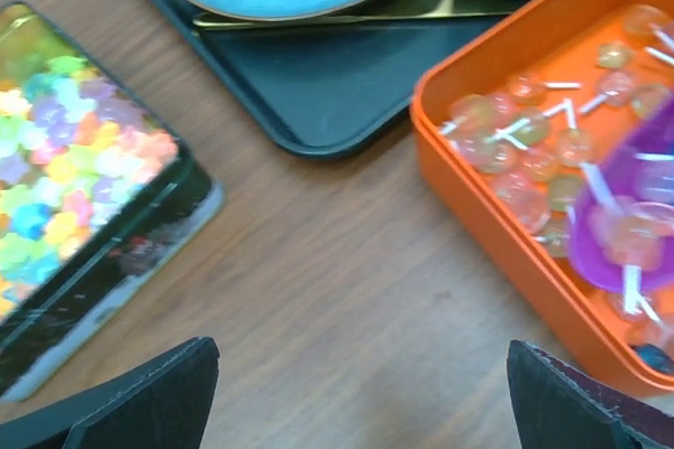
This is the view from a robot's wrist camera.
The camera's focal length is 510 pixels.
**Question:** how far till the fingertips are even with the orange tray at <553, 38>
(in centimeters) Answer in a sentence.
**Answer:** The gripper's remaining advance to be level with the orange tray at <553, 38> is 21.2 centimeters.

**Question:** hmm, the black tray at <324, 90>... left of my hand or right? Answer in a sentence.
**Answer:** The side of the gripper that the black tray at <324, 90> is on is the left.

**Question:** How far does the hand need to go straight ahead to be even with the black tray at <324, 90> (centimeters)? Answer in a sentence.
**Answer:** The along-axis distance from the fingertips to the black tray at <324, 90> works out to 21.4 centimeters.

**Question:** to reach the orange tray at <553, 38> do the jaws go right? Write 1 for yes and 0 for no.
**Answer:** 1

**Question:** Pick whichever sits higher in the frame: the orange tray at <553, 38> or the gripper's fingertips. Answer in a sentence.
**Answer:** In the frame, the orange tray at <553, 38> appears higher than the gripper's fingertips.

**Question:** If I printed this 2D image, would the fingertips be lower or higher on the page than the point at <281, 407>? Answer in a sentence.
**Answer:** In the 2D image, the fingertips appear higher than the point at <281, 407>.

